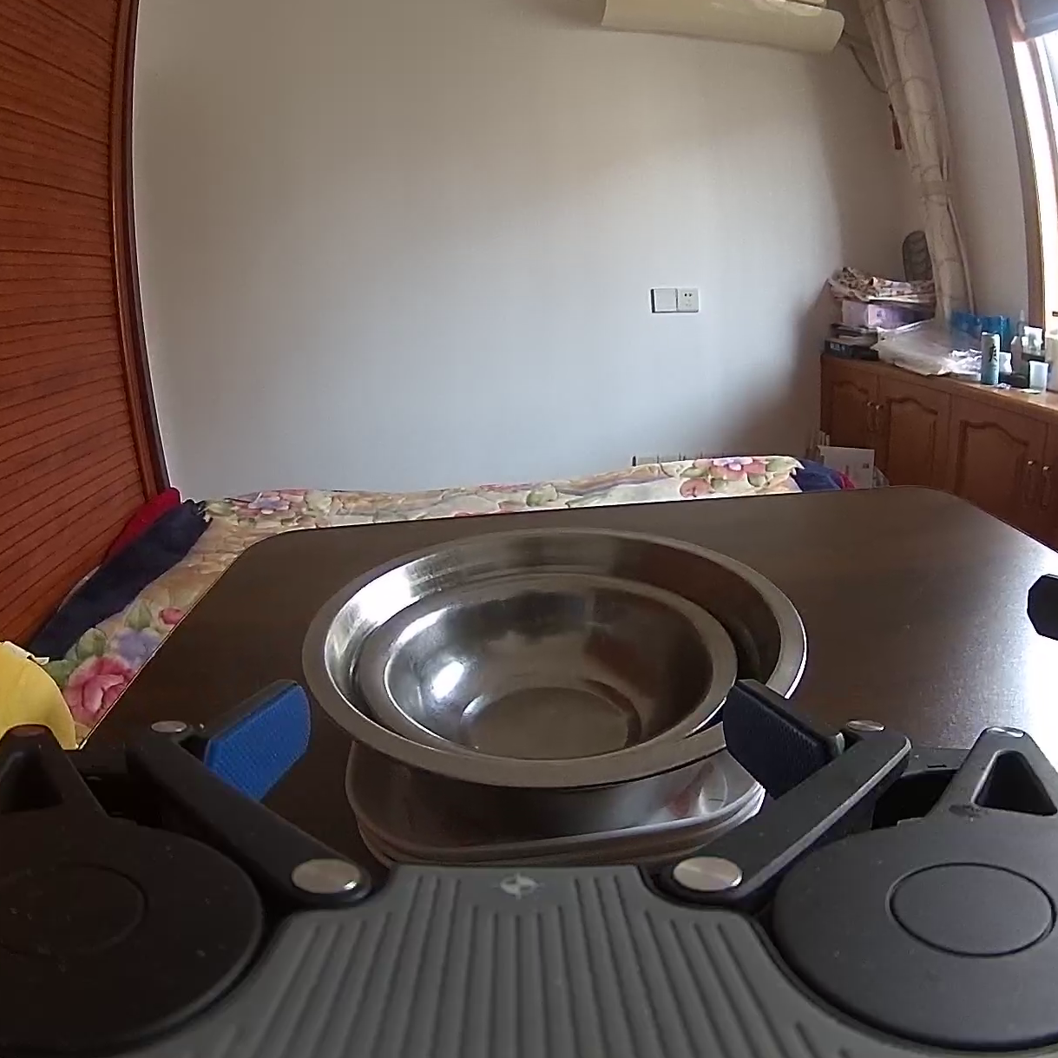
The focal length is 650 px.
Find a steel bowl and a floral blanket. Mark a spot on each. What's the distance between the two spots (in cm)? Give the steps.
Steel bowl: pixel (522, 665), depth ≈ 27.2 cm
Floral blanket: pixel (107, 657), depth ≈ 73.7 cm
Offset in the image plane ≈ 56.9 cm
Depth offset = 73.7 - 27.2 = 46.5 cm
Total distance = sqrt(offset in the image plane^2 + depth offset^2) = sqrt(56.9^2 + 46.5^2) = 73.5 cm
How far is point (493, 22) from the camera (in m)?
1.739
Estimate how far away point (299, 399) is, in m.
2.165
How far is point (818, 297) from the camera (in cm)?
215.5
